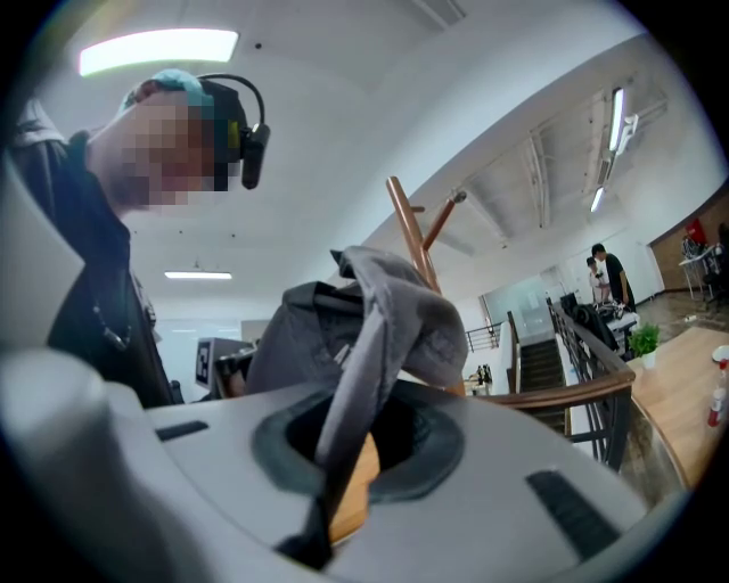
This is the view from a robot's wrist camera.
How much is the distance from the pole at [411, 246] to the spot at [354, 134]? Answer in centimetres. Roughly 213 centimetres.
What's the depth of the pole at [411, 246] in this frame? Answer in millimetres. Roughly 296 millimetres.
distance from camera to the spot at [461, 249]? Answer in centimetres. Roughly 494 centimetres.
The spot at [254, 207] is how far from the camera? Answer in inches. Roughly 91 inches.
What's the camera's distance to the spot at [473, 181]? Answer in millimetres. Roughly 2376 millimetres.
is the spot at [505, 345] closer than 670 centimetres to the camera Yes.
